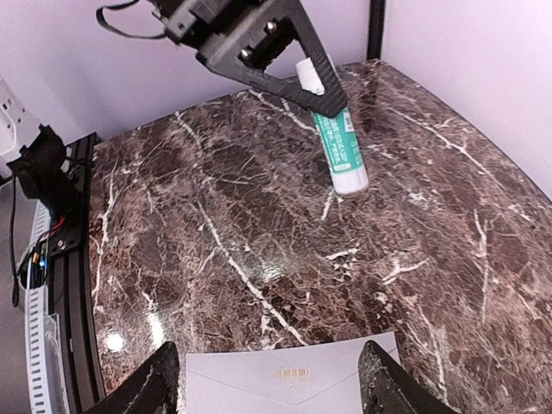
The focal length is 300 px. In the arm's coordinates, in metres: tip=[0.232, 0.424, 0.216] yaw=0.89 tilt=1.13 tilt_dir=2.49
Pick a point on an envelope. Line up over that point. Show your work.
Envelope: pixel (307, 379)
Spot straight below the gripper: (283, 391)
Error right in the image ~ 0.023 m
Error up in the image ~ 0.011 m
Image right, in the arm's axes = (cos(yaw), sin(yaw)) = (cos(0.89), sin(0.89)) = (0.629, 0.777)
Image up, in the arm's axes = (-sin(yaw), cos(yaw)) = (-0.777, 0.629)
Move = error right * image right + error up * image up = 0.023 * (0.629, 0.777) + 0.011 * (-0.777, 0.629) = (0.006, 0.025) m
Goal = tip + move = (0.232, 0.424) + (0.006, 0.025) = (0.238, 0.449) m
Distance to move = sqrt(0.006**2 + 0.025**2) = 0.026 m
Lined up to begin with (within 0.02 m)? 0.026 >= 0.02, so no
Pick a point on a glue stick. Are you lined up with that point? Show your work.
Glue stick: pixel (349, 177)
Spot straight below the gripper: (283, 391)
Error right in the image ~ 0.050 m
Error up in the image ~ 0.113 m
Image right, in the arm's axes = (cos(yaw), sin(yaw)) = (cos(0.89), sin(0.89)) = (0.629, 0.777)
Image up, in the arm's axes = (-sin(yaw), cos(yaw)) = (-0.777, 0.629)
Move = error right * image right + error up * image up = 0.050 * (0.629, 0.777) + 0.113 * (-0.777, 0.629) = (-0.056, 0.110) m
Goal = tip + move = (0.232, 0.424) + (-0.056, 0.110) = (0.176, 0.534) m
Distance to move = sqrt((-0.056)**2 + 0.110**2) = 0.123 m
Lined up (within 0.02 m)? 0.123 >= 0.02, so no
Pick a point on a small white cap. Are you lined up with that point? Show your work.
Small white cap: pixel (309, 79)
Spot straight below the gripper: (283, 391)
Error right in the image ~ 0.026 m
Error up in the image ~ 0.147 m
Image right, in the arm's axes = (cos(yaw), sin(yaw)) = (cos(0.89), sin(0.89)) = (0.629, 0.777)
Image up, in the arm's axes = (-sin(yaw), cos(yaw)) = (-0.777, 0.629)
Move = error right * image right + error up * image up = 0.026 * (0.629, 0.777) + 0.147 * (-0.777, 0.629) = (-0.098, 0.113) m
Goal = tip + move = (0.232, 0.424) + (-0.098, 0.113) = (0.134, 0.537) m
Distance to move = sqrt((-0.098)**2 + 0.113**2) = 0.150 m
Lined up (within 0.02 m)? 0.150 >= 0.02, so no
